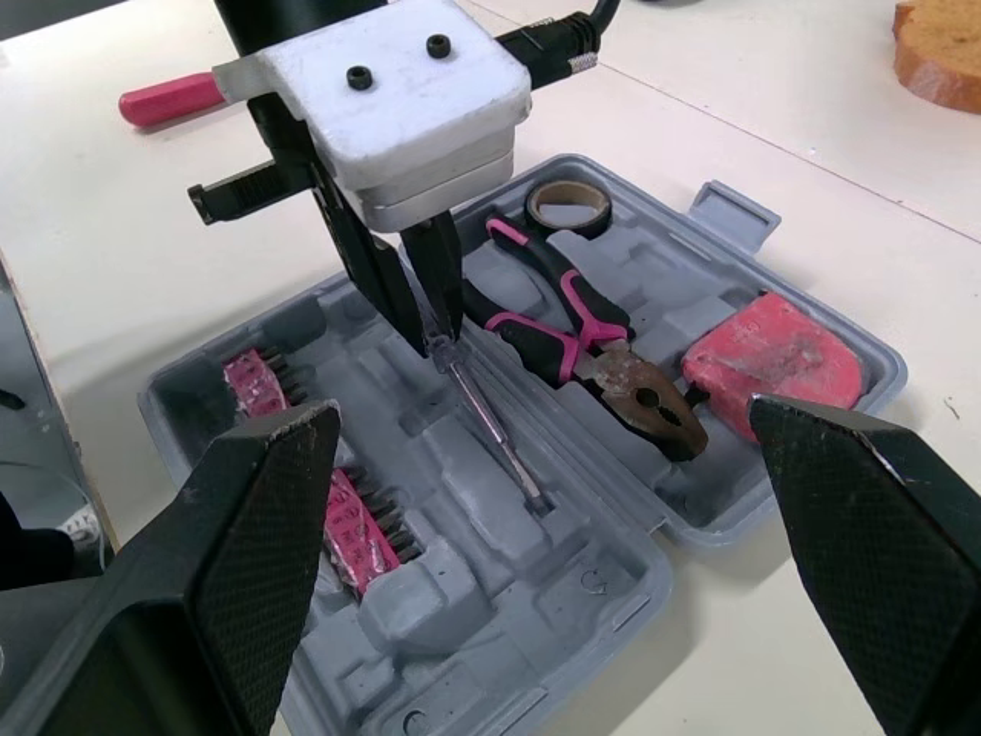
Query: Would you mind estimating how wide the tape roll is, in mm? Roughly is fine.
Result: Roughly 43 millimetres
